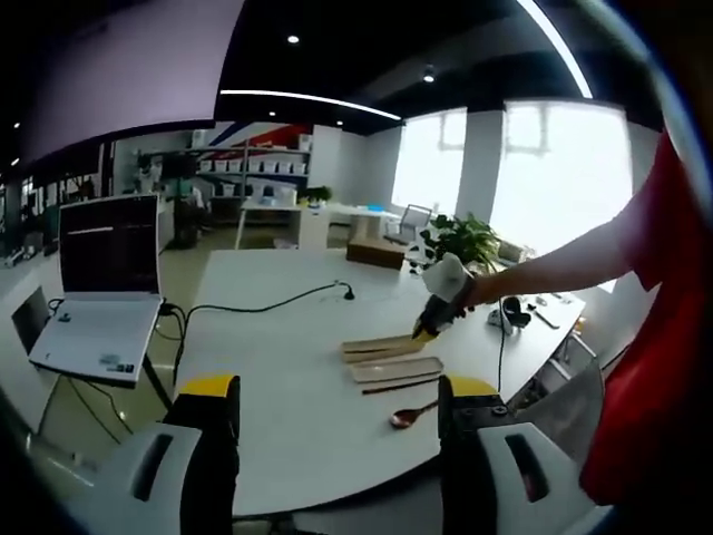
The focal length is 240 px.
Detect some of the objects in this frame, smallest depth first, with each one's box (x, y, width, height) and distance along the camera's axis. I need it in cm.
wooden spoon: [389, 400, 49, 29], 37.3 cm
wooden tray: [350, 357, 93, 26], 50.6 cm
wooden tray: [341, 335, 83, 28], 55.2 cm
green potted plant: [411, 213, 88, 60], 106.5 cm
brown cardboard box: [346, 239, 60, 31], 120.7 cm
green potted plant: [301, 186, 32, 20], 361.8 cm

